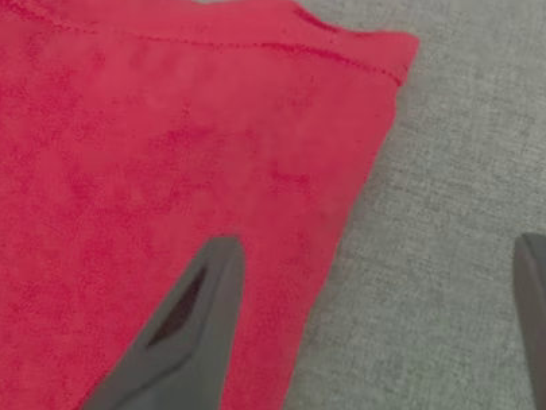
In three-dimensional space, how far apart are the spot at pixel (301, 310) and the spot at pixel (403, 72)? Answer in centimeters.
7.7
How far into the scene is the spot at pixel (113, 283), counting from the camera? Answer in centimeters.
18.2
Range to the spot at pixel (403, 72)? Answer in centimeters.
19.7
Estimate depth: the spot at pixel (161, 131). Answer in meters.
0.196
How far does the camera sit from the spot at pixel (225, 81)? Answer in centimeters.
20.0
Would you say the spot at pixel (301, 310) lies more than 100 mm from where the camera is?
yep
